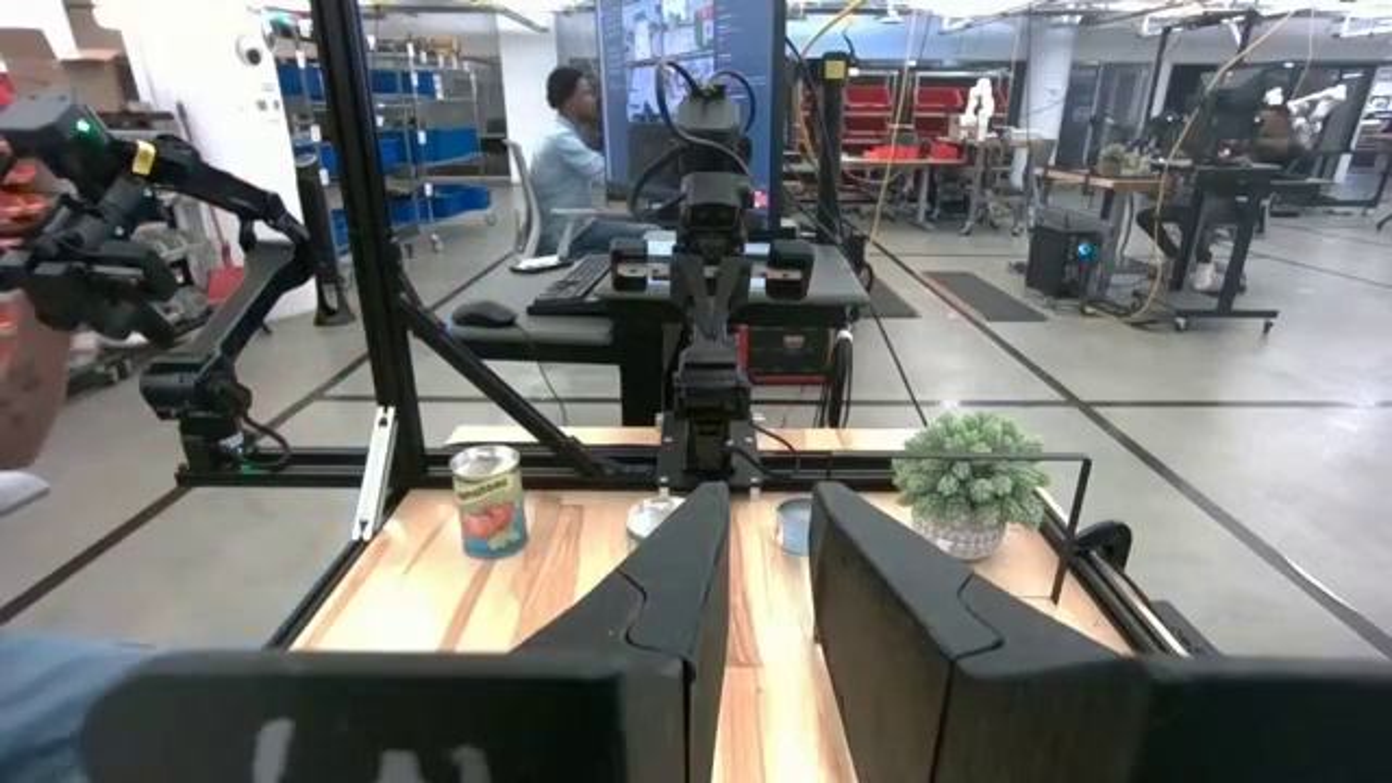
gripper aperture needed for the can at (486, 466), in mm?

about 65mm

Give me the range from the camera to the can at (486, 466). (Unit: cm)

about 73.0cm

